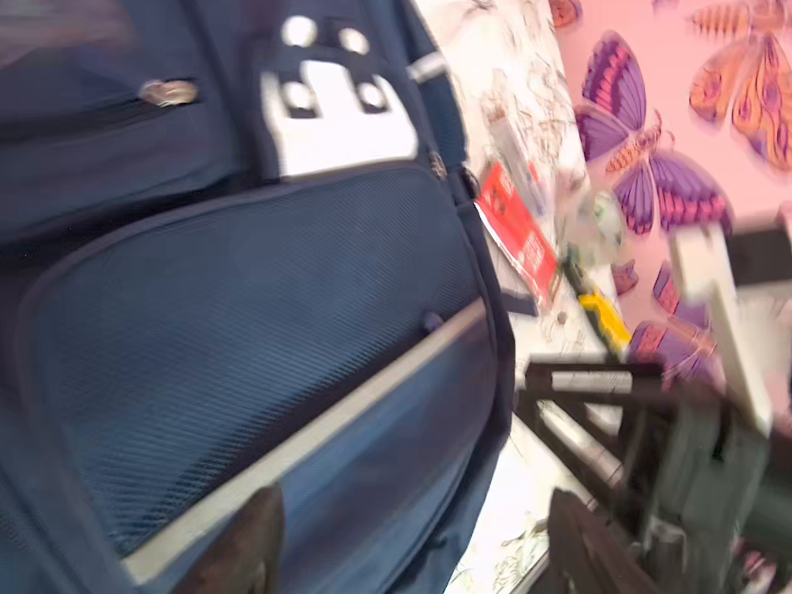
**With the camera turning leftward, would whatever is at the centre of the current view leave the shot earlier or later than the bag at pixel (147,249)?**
earlier

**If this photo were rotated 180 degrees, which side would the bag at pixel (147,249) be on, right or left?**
right

